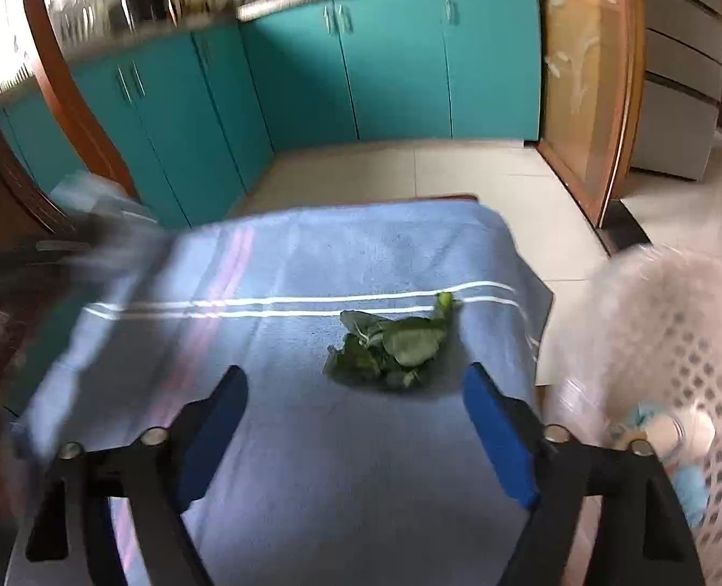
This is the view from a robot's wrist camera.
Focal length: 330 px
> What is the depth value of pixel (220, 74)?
Somewhere near 950 mm.
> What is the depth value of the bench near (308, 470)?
Somewhere near 160 mm.
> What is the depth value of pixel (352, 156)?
Somewhere near 1398 mm.
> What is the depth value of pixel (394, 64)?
Somewhere near 1106 mm.
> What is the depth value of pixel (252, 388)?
Somewhere near 203 mm.
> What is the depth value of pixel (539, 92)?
Somewhere near 1082 mm.
